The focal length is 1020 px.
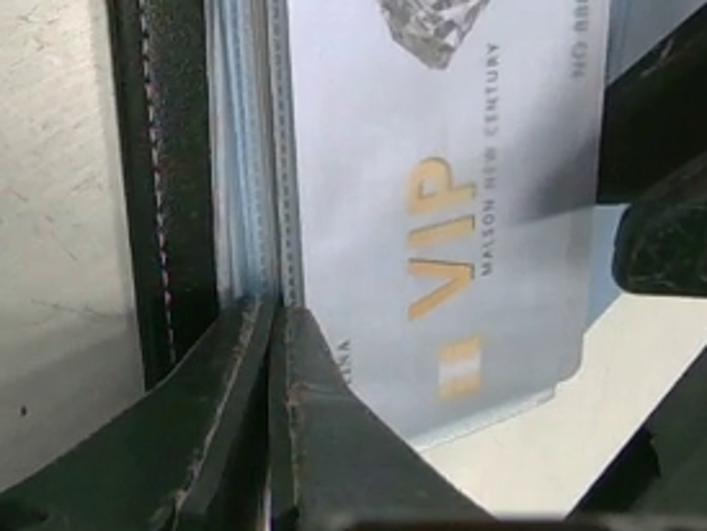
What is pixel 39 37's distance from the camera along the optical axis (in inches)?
4.64

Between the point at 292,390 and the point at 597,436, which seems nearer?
the point at 292,390

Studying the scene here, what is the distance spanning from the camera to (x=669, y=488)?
0.310 metres

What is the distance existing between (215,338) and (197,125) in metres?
0.030

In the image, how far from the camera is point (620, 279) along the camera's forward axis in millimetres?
151

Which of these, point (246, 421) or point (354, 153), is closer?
point (246, 421)

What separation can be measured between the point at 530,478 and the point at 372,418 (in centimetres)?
15.0

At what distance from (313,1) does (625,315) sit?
0.153 meters

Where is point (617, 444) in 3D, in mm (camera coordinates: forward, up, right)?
(272, -47, 69)

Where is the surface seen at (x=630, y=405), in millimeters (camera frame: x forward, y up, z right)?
(273, -37, 73)

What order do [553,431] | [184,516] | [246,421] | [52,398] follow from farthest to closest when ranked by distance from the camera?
[553,431] → [52,398] → [246,421] → [184,516]

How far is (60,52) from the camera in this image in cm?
12.1

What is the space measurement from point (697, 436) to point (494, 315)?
173 millimetres

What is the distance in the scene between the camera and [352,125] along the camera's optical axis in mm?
140

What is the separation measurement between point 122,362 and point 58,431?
0.042ft

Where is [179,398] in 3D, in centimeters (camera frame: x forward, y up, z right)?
(10.3, -1.3, -1.8)

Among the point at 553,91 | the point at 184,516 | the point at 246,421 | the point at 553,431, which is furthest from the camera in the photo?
the point at 553,431

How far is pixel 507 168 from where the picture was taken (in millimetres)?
159

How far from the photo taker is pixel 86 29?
0.122 metres

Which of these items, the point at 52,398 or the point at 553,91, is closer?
the point at 52,398

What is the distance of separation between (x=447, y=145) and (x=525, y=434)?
0.102 meters

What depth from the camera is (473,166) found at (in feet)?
0.509

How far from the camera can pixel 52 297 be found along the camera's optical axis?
0.129 metres
